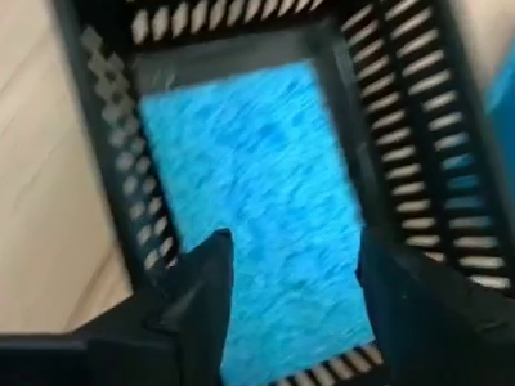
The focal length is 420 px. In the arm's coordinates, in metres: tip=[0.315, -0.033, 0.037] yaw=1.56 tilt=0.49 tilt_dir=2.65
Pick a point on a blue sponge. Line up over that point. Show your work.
Blue sponge: at (256, 188)
Where the gripper would land: (270, 236)
Error right in the picture ≈ -0.004 m
Error up in the picture ≈ 0.016 m
Picture right, in the arm's axes = (cos(yaw), sin(yaw)) = (cos(1.56), sin(1.56)) = (0.011, 1.000)
Picture up, in the arm's axes = (-sin(yaw), cos(yaw)) = (-1.000, 0.011)
Move = error right · picture right + error up · picture up = -0.004 · (0.011, 1.000) + 0.016 · (-1.000, 0.011) = (-0.016, -0.004) m
Target = tip + move = (0.315, -0.033) + (-0.016, -0.004) = (0.299, -0.037) m
Length of the move = √((-0.016)² + (-0.004)²) = 0.016 m
Already lined up (within 0.02 m)? 0.016 < 0.02, so yes
